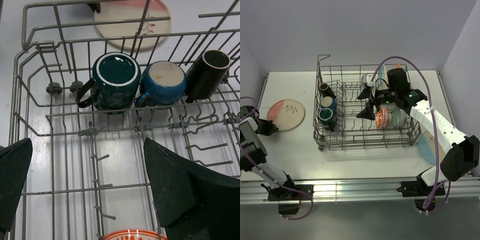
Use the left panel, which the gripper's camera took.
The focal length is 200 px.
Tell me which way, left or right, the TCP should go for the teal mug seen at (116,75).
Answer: right
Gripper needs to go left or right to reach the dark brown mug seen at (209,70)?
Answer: right
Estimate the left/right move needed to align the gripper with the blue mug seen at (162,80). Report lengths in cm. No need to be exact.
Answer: right 13 centimetres
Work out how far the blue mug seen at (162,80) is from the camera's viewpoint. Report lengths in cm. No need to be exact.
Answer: about 35 centimetres
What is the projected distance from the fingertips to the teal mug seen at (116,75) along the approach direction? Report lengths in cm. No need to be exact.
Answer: about 18 centimetres
